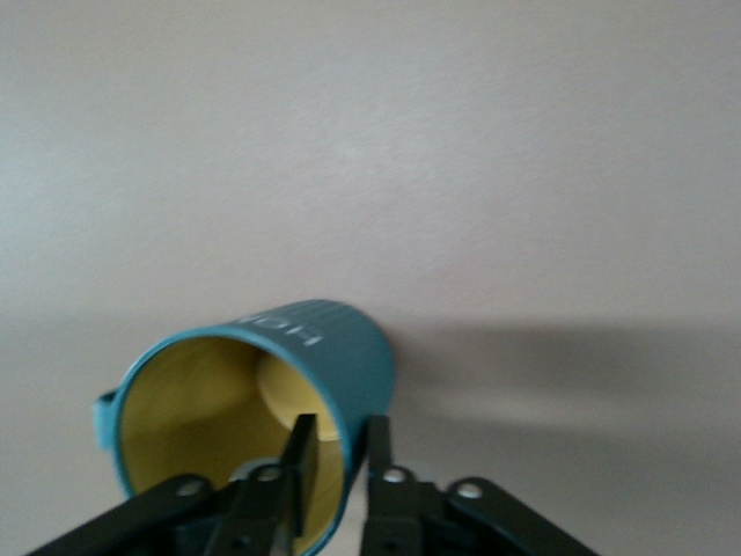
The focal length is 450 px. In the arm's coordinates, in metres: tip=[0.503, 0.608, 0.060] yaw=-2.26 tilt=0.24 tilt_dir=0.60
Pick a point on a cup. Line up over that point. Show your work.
Cup: at (210, 402)
Spot straight below the gripper: (379, 391)
Offset right in the image ≈ -0.068 m
Offset up in the image ≈ 0.005 m (as if seen from straight overhead; perspective puts the point's pixel below the landing spot)
Image right, in the arm's axes = (cos(yaw), sin(yaw)) = (cos(-2.26), sin(-2.26)) = (-0.636, -0.772)
Image up, in the arm's axes = (-sin(yaw), cos(yaw)) = (0.772, -0.636)
Move = offset right × image right + offset up × image up = -0.068 × (-0.636, -0.772) + 0.005 × (0.772, -0.636) = (0.047, 0.049) m
Target = tip + move = (0.503, 0.608) + (0.047, 0.049) = (0.550, 0.657) m
Length of the move = √(0.047² + 0.049²) = 0.068 m
Already lined up (within 0.02 m)? 0.068 ≥ 0.02, so no
